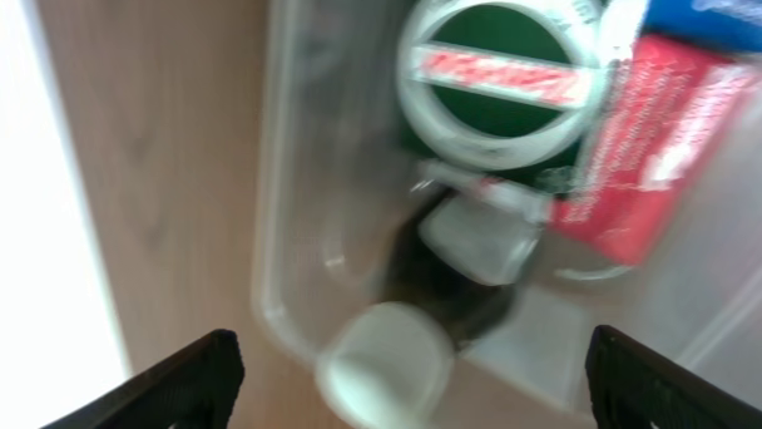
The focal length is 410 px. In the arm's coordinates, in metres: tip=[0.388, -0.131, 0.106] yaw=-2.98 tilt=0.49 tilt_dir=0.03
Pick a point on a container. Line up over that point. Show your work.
Container: pixel (708, 304)
Where the gripper would land: (462, 267)
Offset right in the picture ~ 0.083 m
Offset up in the picture ~ -0.035 m
Picture right, in the arm's axes = (cos(yaw), sin(yaw)) = (cos(-2.98), sin(-2.98)) = (-0.987, -0.161)
Picture up, in the arm's axes = (-sin(yaw), cos(yaw)) = (0.161, -0.987)
Move = offset right * picture right + offset up * picture up = 0.083 * (-0.987, -0.161) + (-0.035) * (0.161, -0.987) = (-0.088, 0.021) m
Goal = tip + move = (0.388, -0.131) + (-0.088, 0.021) = (0.300, -0.110) m
Distance to move = sqrt((-0.088)**2 + 0.021**2) = 0.090 m
Lined up to begin with (within 0.02 m)? 0.090 >= 0.02, so no
